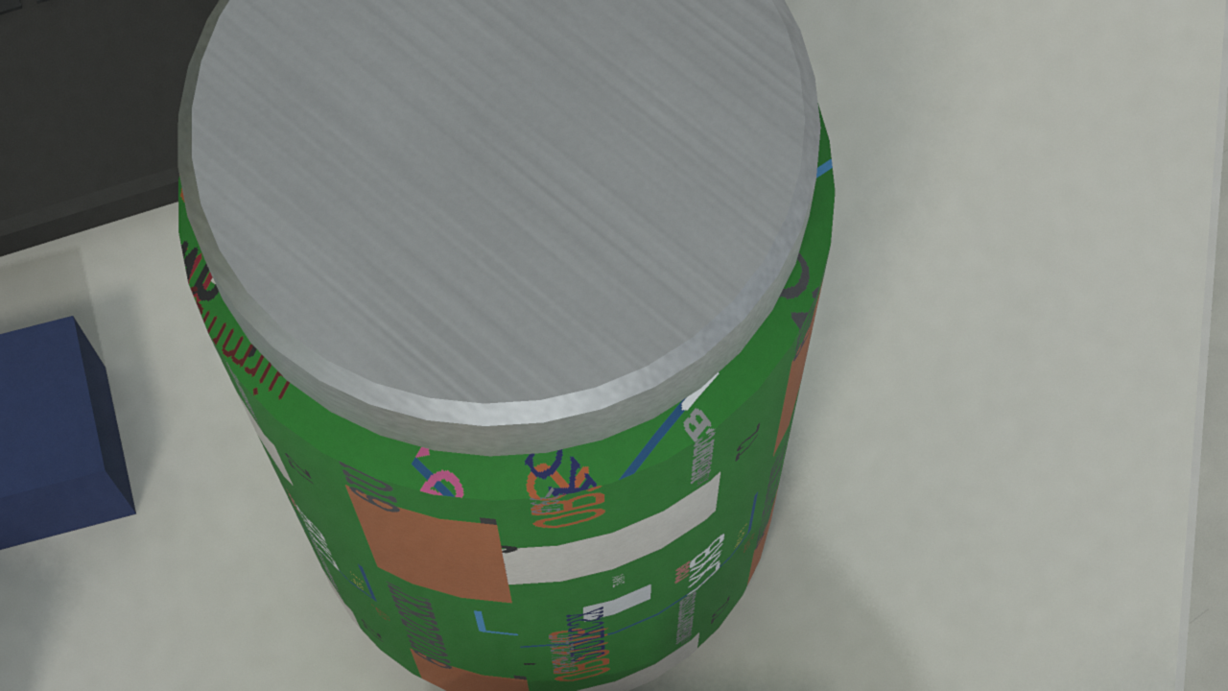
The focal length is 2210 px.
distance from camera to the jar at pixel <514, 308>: 25.5 cm
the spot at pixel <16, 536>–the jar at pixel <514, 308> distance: 17.4 cm
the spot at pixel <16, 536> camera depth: 39.5 cm
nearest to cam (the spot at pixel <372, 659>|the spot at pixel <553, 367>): the spot at pixel <553, 367>
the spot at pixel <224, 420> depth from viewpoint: 40.8 cm
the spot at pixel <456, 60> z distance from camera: 26.6 cm
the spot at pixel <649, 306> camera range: 25.5 cm
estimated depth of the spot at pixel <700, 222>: 25.8 cm
